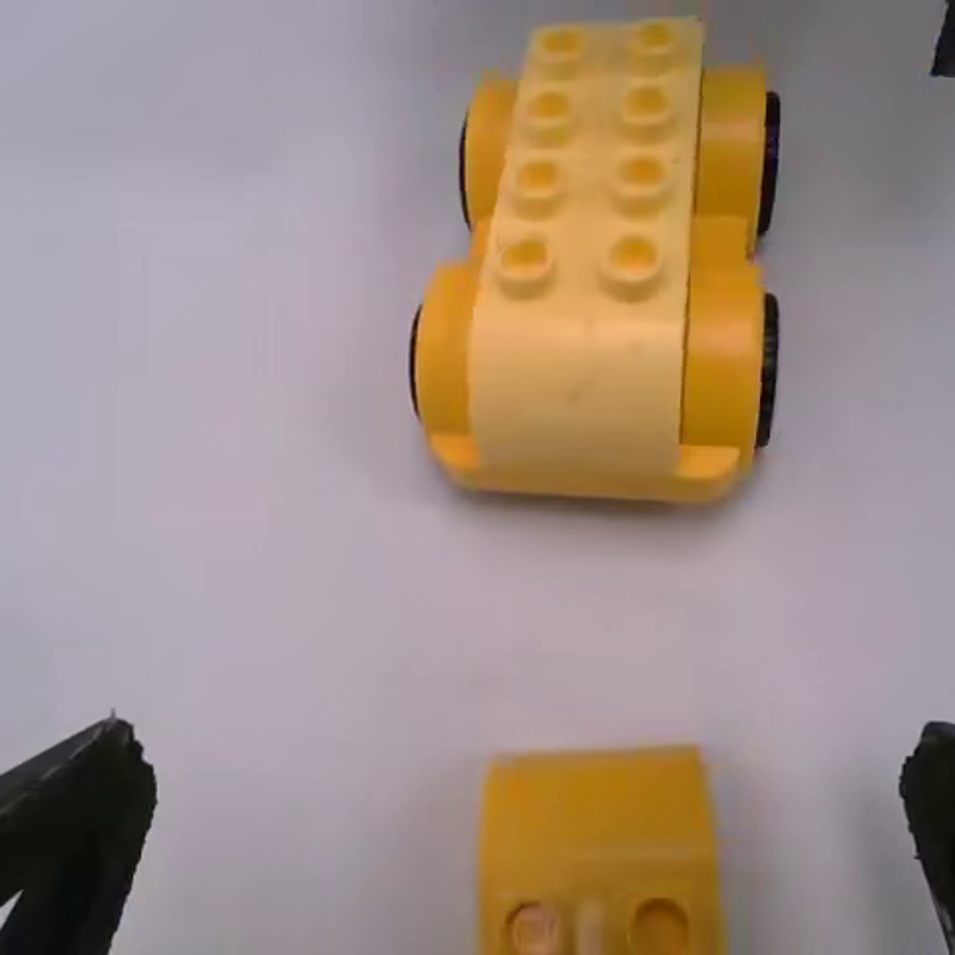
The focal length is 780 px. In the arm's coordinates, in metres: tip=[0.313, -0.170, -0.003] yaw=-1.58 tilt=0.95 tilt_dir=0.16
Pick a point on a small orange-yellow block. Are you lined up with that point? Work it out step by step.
Small orange-yellow block: pixel (595, 826)
Going straight down, the gripper lands at: (546, 781)
Error right in the picture ≈ 0.007 m
Error up in the picture ≈ -0.006 m
Picture right, in the arm's axes = (cos(yaw), sin(yaw)) = (cos(-1.58), sin(-1.58)) = (-0.009, -1.000)
Picture up, in the arm's axes = (-sin(yaw), cos(yaw)) = (1.000, -0.009)
Move = error right × picture right + error up × picture up = 0.007 × (-0.009, -1.000) + (-0.006) × (1.000, -0.009) = (-0.006, -0.007) m
Goal = tip + move = (0.313, -0.170) + (-0.006, -0.007) = (0.307, -0.177) m
Distance to move = √((-0.006)² + (-0.007)²) = 0.009 m
Lined up (within 0.02 m)? 0.009 < 0.02, so yes
